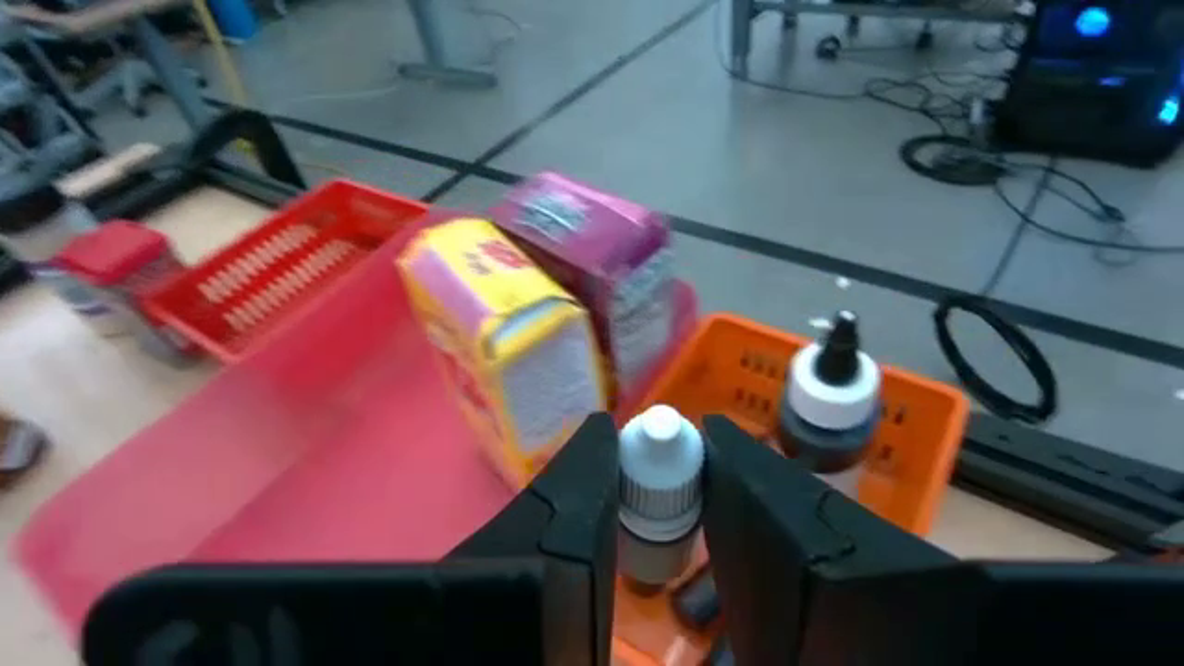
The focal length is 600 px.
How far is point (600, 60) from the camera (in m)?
2.893
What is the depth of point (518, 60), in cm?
305.4
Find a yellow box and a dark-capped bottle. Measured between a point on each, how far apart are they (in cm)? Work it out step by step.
Yellow box: at (509, 361), depth ≈ 19.2 cm
Dark-capped bottle: at (827, 400), depth ≈ 19.1 cm
Gap across the image ≈ 10.2 cm
Depth gap = 19.2 - 19.1 = 0.1 cm
Straight-line distance = √(gap across the image² + depth gap²) = √(10.2² + 0.1²) = 10.2 cm
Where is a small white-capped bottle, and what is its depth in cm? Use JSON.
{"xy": [659, 459], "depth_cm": 9.0}
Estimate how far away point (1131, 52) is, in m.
1.684
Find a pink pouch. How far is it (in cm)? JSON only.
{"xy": [602, 250], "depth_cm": 21.8}
